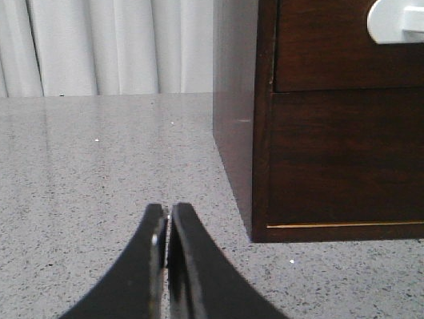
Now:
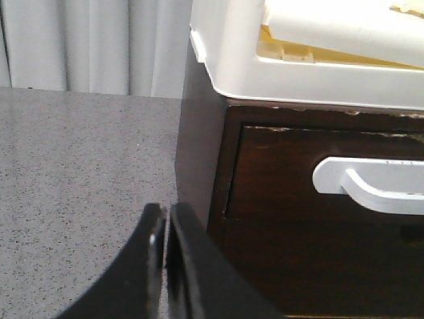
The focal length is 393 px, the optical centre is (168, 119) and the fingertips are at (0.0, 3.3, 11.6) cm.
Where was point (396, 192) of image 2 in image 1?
out of view
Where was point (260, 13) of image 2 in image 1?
out of view
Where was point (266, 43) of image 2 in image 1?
out of view
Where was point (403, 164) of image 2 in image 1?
out of view
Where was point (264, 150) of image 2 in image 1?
out of view
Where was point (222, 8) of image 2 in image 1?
out of view
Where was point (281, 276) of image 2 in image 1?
[348, 167]
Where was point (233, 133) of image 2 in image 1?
out of view
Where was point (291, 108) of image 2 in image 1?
out of view
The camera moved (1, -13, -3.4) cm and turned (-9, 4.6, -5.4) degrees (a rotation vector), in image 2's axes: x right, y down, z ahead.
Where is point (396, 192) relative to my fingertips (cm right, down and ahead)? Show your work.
Same point in image 1: out of view, so can't triangulate
Depth by eye ≈ 26.2 cm
Right of the camera ≈ 15.0 cm
Down from the camera ≈ 4.8 cm
From the fingertips = (right, down, depth) − fingertips = (15.0, 4.8, 26.2) − (0.0, 3.3, 11.6) = (15.0, 1.5, 14.6) cm
If I closed now, would that point be between the fingertips? no
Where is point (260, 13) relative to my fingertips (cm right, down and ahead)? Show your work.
Same point in image 1: out of view, so can't triangulate
Depth by eye ≈ 24.9 cm
Right of the camera = (x − centre x) × depth / focal length = (260 − 168) × 24.9 / 393 = 5.8 cm
Down from the camera = (y − centre y) × depth / focal length = (13 − 119) × 24.9 / 393 = -6.7 cm
From the fingertips = (right, down, depth) − fingertips = (5.8, -6.7, 24.9) − (0.0, 3.3, 11.6) = (5.8, -10.0, 13.3) cm
If I closed now, would that point be between the fingertips? no
